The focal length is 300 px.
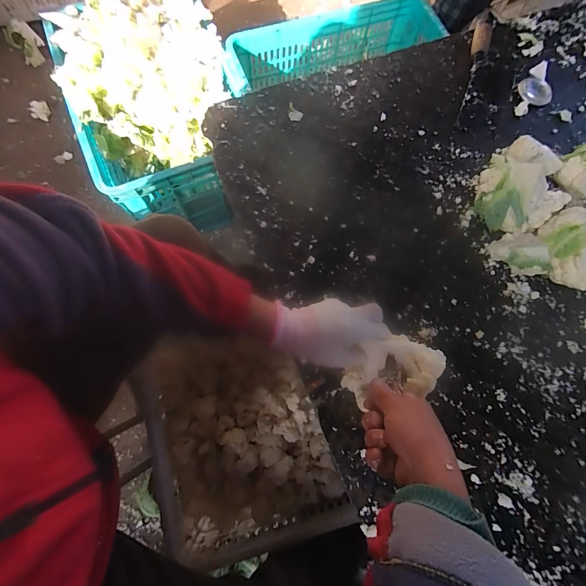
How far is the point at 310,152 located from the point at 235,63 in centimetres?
34.4

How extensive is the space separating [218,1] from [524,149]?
1261 millimetres

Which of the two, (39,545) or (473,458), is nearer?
(39,545)

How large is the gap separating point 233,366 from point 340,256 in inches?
11.39

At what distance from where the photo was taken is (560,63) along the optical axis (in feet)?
2.018

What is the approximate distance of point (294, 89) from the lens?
22.66 inches

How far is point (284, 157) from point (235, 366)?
0.391 metres

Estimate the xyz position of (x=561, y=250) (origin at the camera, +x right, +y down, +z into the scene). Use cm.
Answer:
(38.5, -6.1, 43.5)

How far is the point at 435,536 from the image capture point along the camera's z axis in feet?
0.652

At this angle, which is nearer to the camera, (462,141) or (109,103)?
(462,141)

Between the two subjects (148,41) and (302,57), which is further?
(302,57)

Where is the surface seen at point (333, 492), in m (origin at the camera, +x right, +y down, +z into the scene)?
(0.072, 0.353, 0.539)

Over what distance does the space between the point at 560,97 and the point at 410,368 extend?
64.2cm

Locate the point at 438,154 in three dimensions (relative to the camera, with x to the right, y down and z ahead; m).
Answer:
(0.256, -0.244, 0.535)

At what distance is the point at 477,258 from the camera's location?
49.1cm

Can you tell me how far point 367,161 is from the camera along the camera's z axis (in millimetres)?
534

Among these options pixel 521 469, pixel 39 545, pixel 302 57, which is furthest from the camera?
pixel 302 57

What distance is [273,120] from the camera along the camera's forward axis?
55.1 cm

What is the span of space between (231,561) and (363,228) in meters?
0.552

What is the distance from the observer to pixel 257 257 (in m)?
0.484

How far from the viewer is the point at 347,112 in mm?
558

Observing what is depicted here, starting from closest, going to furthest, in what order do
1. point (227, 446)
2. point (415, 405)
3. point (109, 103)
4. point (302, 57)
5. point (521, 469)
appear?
point (415, 405) → point (521, 469) → point (227, 446) → point (109, 103) → point (302, 57)

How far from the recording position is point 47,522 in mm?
165
